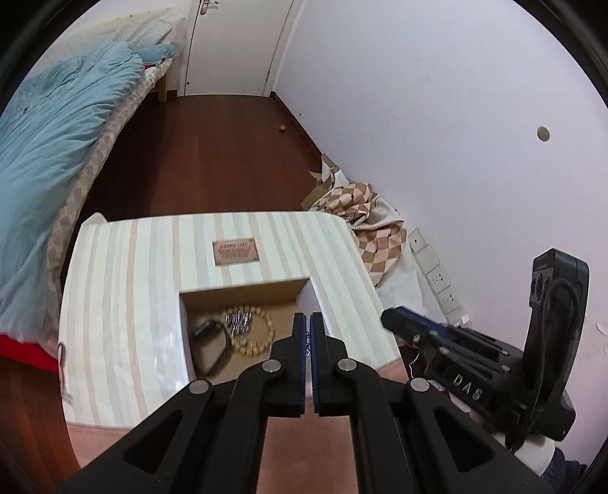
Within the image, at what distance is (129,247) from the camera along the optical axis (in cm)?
31.5

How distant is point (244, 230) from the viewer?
16.19 inches

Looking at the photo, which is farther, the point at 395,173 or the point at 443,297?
the point at 395,173

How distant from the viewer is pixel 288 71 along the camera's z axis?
5.150 ft

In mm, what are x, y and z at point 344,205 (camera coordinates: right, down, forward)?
(141, -189, 826)

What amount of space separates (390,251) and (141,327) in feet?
2.547

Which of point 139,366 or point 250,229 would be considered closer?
point 139,366

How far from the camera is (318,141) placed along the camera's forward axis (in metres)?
1.389

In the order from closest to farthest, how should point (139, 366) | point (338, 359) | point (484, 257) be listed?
point (338, 359) → point (139, 366) → point (484, 257)

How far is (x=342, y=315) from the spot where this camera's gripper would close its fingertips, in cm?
26.2

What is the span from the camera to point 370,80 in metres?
0.863

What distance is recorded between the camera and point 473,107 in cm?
49.6

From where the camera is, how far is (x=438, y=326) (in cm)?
16.1

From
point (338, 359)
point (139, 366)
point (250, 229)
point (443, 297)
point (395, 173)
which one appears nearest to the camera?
point (338, 359)

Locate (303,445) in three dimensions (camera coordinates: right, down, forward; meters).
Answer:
(-0.003, 0.256, 0.243)

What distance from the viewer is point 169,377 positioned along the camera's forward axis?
24.1 cm

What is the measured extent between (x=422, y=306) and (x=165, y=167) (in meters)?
1.388

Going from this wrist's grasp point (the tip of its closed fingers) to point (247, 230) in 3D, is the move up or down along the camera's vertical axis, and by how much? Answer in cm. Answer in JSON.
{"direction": "up", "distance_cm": 8.4}

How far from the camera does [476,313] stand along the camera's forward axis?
63.2 cm

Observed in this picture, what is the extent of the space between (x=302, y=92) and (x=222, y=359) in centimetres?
181.3

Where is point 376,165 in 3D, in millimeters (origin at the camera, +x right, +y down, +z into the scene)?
(326, -424, 981)

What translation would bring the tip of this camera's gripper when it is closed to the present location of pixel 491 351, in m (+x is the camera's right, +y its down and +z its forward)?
(0.149, 0.041, 0.001)

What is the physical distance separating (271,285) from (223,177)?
3.302ft

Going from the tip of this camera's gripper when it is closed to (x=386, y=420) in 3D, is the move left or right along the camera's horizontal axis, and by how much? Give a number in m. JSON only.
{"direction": "right", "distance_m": 0.023}

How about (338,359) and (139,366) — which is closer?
(338,359)

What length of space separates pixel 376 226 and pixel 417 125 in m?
0.447

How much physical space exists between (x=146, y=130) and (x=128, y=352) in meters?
1.626
